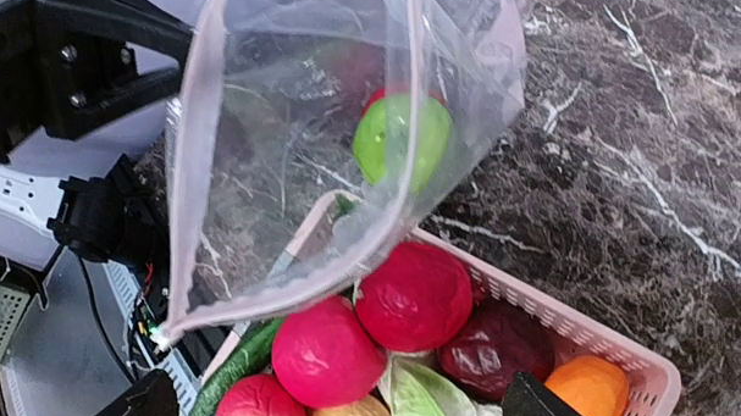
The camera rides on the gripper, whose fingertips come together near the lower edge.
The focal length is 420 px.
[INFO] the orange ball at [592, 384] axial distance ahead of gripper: 6.8 cm
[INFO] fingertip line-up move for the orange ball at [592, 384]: Right 15.1 cm, then down 10.5 cm
